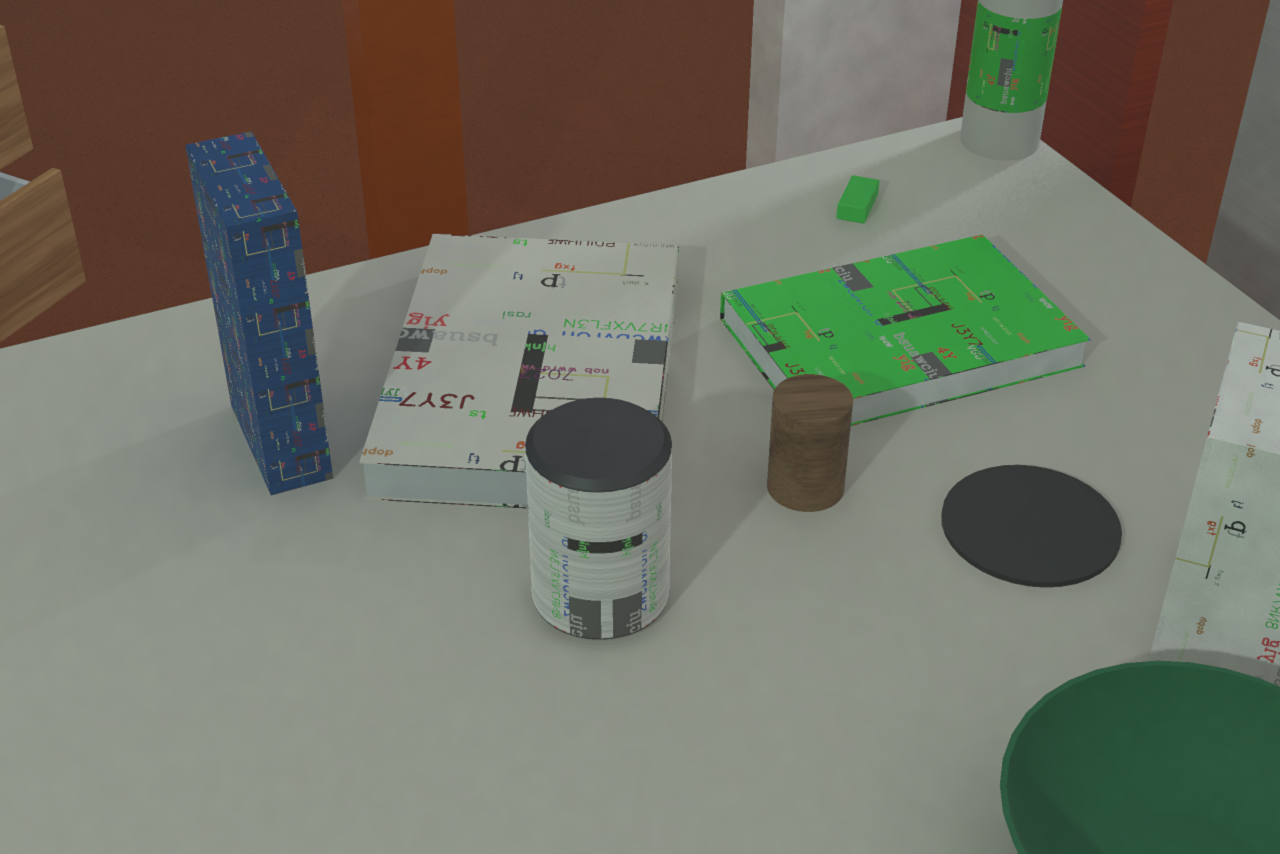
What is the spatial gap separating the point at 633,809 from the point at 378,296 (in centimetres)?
46.6

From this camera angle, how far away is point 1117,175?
2141 millimetres

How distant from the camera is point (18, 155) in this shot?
6.328 feet

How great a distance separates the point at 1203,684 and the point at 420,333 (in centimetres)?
51.2

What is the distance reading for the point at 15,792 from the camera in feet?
2.76

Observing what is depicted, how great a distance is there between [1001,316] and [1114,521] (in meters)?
0.18

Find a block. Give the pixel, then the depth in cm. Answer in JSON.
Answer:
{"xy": [857, 199], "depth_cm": 125.1}

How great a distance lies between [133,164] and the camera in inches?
115.32

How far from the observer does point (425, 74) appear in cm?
235.1

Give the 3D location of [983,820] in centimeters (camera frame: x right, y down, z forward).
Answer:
(16.3, 18.6, 83.1)

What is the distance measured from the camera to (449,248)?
117.0cm

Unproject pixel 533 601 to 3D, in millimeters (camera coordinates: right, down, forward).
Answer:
(-57, 93, 939)

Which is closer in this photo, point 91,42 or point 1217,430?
point 1217,430

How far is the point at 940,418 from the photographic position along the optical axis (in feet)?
3.52

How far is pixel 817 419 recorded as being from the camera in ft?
3.17

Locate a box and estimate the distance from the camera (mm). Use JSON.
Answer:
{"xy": [261, 309], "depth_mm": 938}

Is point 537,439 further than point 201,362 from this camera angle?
No

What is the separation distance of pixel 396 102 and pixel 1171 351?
1450mm
